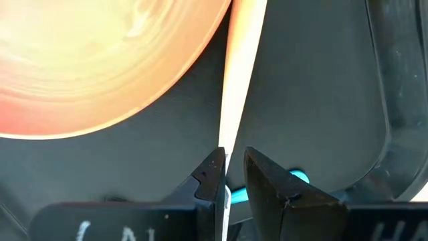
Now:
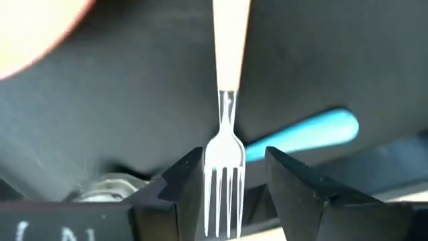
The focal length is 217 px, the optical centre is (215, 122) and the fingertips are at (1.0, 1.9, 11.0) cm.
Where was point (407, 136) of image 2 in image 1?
[340, 191]
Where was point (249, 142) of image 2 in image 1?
[234, 189]
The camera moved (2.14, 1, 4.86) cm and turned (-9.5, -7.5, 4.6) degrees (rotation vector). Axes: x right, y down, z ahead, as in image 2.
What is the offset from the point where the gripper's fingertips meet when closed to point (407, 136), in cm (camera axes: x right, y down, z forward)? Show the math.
Match in image 1: (340, 191)
Lens distortion: small
Corrected for the turn = (340, 191) rotated by (9.5, 7.5, -4.6) degrees = (380, 146)
Parallax in x = 380 - 407 = -27 px
Pixels from centre = 380 - 215 = 165 px
Depth = (focal length * move right - pixels from centre * move ahead) / parallax = (217 * 2.14 - 165 * 4.86) / (-27) = (464.38 - 801.9) / (-27) = -337.52 / (-27) = 12.5 cm
Right of the camera = (x - centre x) * depth / focal length = (407 - 215) * 12.5 / 217 = 11.1 cm
Down from the camera = (y - centre y) * depth / focal length = (136 - 122) * 12.5 / 217 = 0.8 cm
From the fingertips = (right, down, depth) - fingertips = (11.1, 0.8, 12.5) - (1.0, 1.9, 11.0) = (10.1, -1.1, 1.5) cm
Would closing now pinch that exact spot? no
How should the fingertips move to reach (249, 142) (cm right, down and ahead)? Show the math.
Match in image 1: (234, 189)
Lens distortion: small
Corrected for the turn = (234, 189) rotated by (9.5, 7.5, -4.6) degrees = (266, 149)
Parallax in x = 266 - 249 = 17 px
Pixels from centre = 266 - 215 = 51 px
Depth = (focal length * move right - pixels from centre * move ahead) / parallax = (217 * 2.14 - 51 * 4.86) / 17 = (464.38 - 247.86) / 17 = 216.52 / 17 = 12.7 cm
Right of the camera = (x - centre x) * depth / focal length = (249 - 215) * 12.7 / 217 = 2.0 cm
Down from the camera = (y - centre y) * depth / focal length = (142 - 122) * 12.7 / 217 = 1.2 cm
From the fingertips = (right, down, depth) - fingertips = (2.0, 1.2, 12.7) - (1.0, 1.9, 11.0) = (1.0, -0.7, 1.7) cm
Would closing now pinch that exact spot? no
